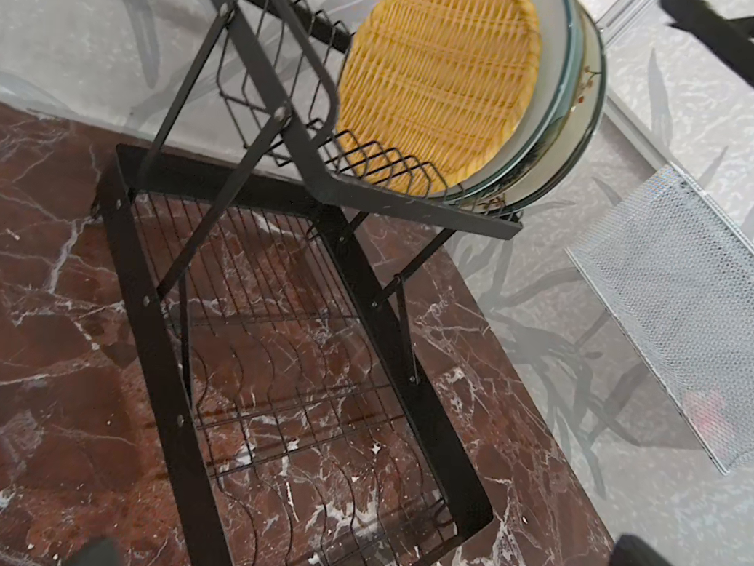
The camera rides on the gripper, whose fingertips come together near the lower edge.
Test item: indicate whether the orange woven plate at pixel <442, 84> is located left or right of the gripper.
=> Right
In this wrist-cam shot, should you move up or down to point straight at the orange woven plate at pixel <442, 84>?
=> Up
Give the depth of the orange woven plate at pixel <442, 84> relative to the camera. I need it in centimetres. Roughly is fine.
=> ~40 cm
